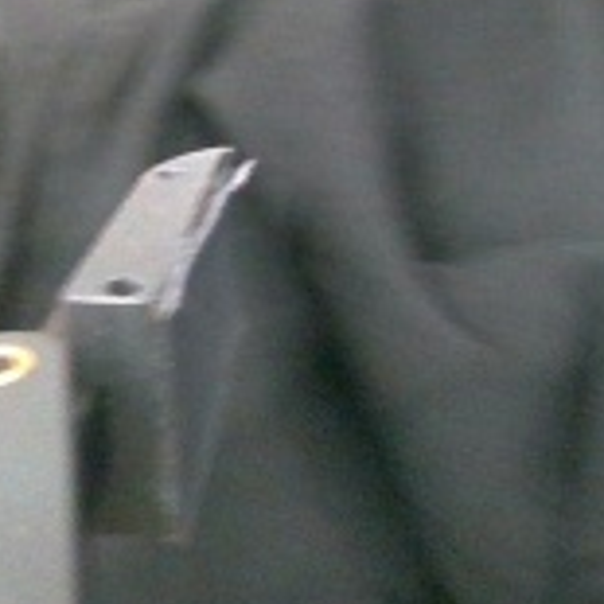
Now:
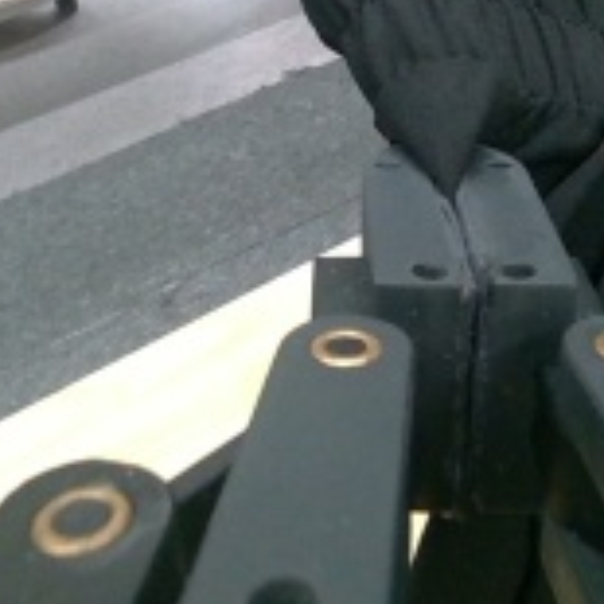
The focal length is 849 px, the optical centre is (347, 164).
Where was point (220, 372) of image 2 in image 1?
out of view
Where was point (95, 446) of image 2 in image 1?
out of view
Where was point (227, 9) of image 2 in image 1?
out of view
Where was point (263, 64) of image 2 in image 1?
out of view
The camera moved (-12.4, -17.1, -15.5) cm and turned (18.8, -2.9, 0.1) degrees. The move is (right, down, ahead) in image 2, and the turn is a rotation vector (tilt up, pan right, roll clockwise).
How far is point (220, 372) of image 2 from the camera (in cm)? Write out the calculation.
Same point in image 1: out of view, so can't triangulate
Estimated depth ≈ 45.6 cm
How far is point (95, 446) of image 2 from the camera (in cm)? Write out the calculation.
Same point in image 1: out of view, so can't triangulate
Estimated depth ≈ 42.9 cm
